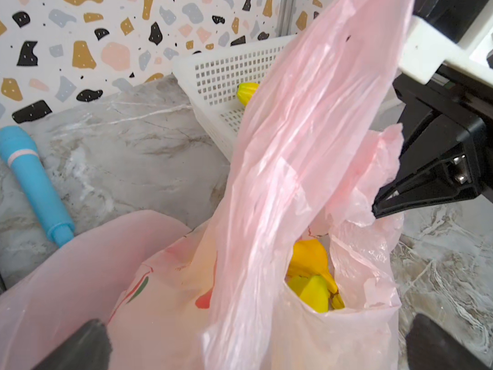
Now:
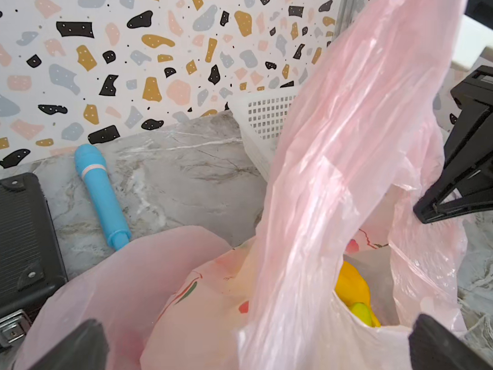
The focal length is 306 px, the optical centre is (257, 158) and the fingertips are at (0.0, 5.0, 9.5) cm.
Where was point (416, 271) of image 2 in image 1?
[356, 257]
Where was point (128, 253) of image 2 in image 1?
[68, 253]
